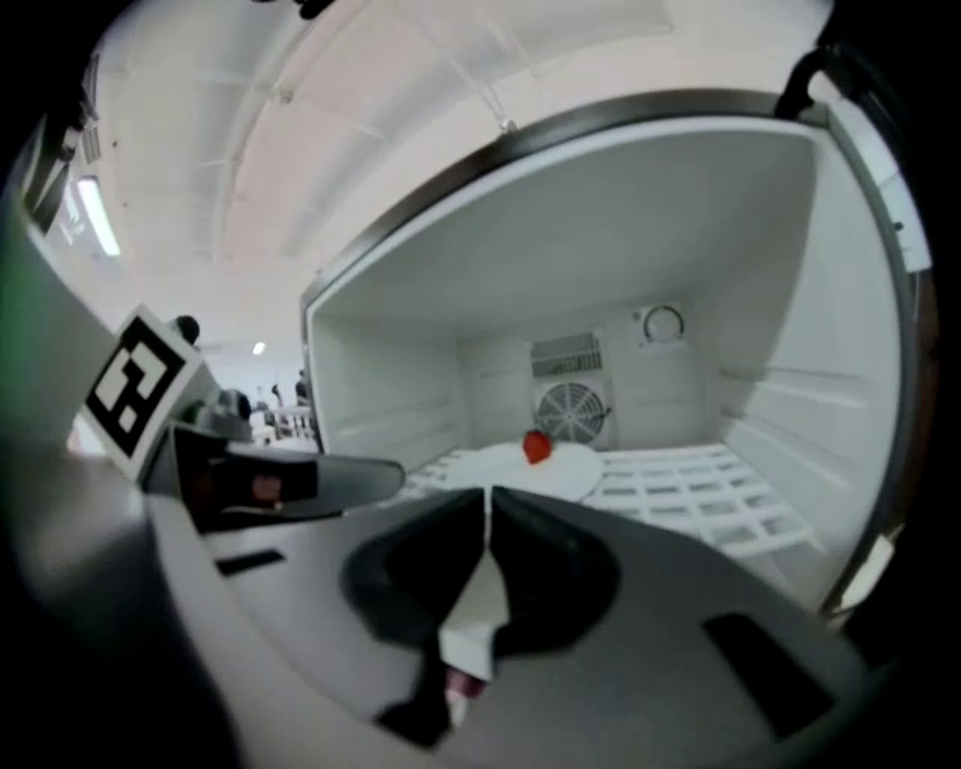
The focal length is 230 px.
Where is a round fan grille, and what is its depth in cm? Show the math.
Location: (572, 412)
Edge pixels: (538, 408), (604, 416)
Size in the image = √((604 − 538)² + (416 − 408)²) = 66 px
Actual size ≈ 8.0 cm
Distance = focal length × actual size ÷ size in the image = 230 × 8.0 ÷ 66 = 27.9 cm
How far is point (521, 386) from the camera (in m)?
0.30
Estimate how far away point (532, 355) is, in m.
0.29
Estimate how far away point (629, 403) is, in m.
0.23
